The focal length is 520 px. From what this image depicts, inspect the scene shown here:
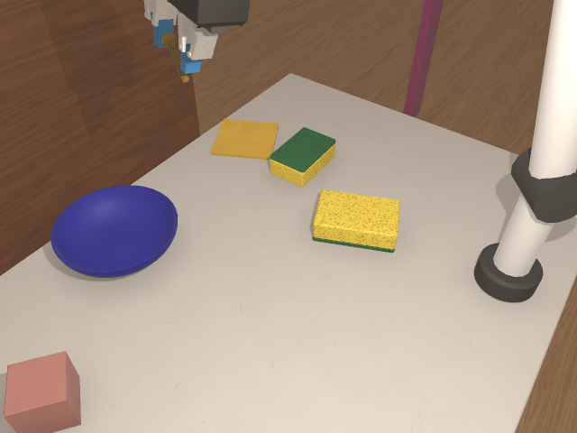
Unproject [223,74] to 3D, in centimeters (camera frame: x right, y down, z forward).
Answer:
(-28.6, -62.1, 227.4)

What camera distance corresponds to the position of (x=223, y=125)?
0.93 m

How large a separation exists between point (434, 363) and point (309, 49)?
6.859ft

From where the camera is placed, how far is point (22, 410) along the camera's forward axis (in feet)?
1.62

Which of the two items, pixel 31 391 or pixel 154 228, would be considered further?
pixel 154 228

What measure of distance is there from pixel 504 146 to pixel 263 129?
1.30 meters

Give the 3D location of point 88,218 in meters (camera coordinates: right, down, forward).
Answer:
(-0.282, 0.003, 0.735)

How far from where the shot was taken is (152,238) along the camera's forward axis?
0.73 meters

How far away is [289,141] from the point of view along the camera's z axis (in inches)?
33.13

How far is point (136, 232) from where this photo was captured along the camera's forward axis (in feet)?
2.42

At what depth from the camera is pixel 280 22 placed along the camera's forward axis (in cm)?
266.6

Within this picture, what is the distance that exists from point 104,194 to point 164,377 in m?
0.29

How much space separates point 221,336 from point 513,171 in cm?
38.8

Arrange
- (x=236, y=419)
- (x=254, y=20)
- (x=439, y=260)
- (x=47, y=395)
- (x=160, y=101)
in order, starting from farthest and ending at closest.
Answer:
(x=254, y=20), (x=160, y=101), (x=439, y=260), (x=236, y=419), (x=47, y=395)

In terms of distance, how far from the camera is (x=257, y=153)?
869 millimetres

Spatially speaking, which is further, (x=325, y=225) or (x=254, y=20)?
(x=254, y=20)

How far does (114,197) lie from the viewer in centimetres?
74.9
